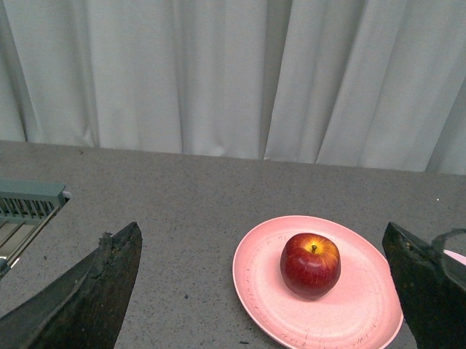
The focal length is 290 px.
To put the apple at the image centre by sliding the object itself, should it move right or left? Left
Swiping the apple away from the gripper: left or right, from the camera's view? Right
